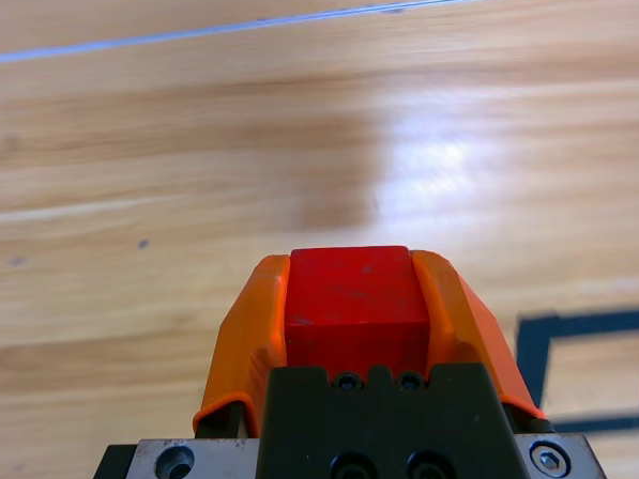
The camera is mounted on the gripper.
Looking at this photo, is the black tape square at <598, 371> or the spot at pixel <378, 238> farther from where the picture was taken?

Comparing how far the black tape square at <598, 371> and the spot at pixel <378, 238> are from the camera, the farther is the black tape square at <598, 371>.

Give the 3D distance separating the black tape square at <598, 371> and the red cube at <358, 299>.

The distance from the black tape square at <598, 371> to the red cube at <358, 299> is 20.9 cm.

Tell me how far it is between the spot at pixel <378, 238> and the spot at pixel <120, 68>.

The estimated distance from the spot at pixel <120, 68> to the spot at pixel <378, 238> is 13.5 cm.

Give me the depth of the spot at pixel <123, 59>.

Relative to the camera, the spot at pixel <123, 59> sits at a depth of 17.2 cm.

